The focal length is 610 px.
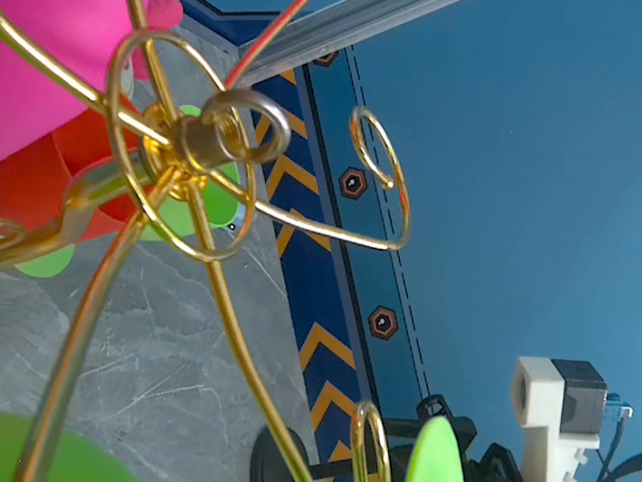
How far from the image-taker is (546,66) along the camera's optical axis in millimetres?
790

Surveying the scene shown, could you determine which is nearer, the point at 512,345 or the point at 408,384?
the point at 512,345

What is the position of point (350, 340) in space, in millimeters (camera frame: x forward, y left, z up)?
(897, -47, -136)

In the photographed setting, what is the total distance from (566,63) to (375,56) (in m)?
0.275

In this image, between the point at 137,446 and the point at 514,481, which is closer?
the point at 514,481

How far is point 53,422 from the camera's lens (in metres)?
0.101

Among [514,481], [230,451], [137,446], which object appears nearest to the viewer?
[514,481]

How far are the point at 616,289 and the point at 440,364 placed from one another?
25.2 centimetres

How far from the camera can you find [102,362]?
21.65 inches

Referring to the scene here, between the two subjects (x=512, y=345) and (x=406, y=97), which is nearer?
(x=512, y=345)

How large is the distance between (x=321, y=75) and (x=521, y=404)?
69.3 centimetres

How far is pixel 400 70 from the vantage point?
88.4 centimetres

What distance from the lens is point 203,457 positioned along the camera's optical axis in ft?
2.067

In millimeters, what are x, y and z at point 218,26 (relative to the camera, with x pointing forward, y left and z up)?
(897, 139, 283)

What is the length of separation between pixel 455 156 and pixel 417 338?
24.5 cm

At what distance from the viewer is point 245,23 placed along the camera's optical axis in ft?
2.960

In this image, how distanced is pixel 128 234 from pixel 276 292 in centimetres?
69.6

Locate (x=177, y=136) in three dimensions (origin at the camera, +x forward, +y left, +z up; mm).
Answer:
(159, 35, 24)

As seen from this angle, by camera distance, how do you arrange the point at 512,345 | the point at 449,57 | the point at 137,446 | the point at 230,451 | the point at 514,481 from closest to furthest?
the point at 514,481 → the point at 137,446 → the point at 230,451 → the point at 512,345 → the point at 449,57

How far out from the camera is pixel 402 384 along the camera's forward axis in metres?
0.858

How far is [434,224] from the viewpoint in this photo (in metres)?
0.849

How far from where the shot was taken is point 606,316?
2.429 ft

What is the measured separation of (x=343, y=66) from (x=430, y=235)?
0.276 m
